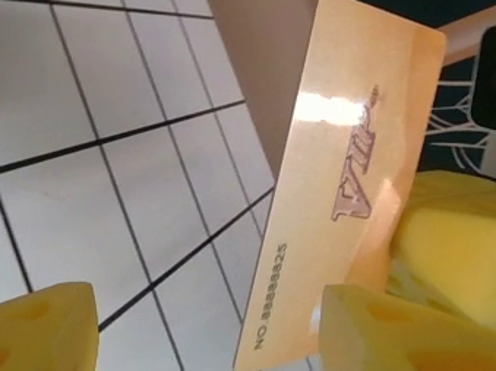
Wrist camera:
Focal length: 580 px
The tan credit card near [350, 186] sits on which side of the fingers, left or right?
right
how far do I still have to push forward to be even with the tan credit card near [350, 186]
0.047 metres
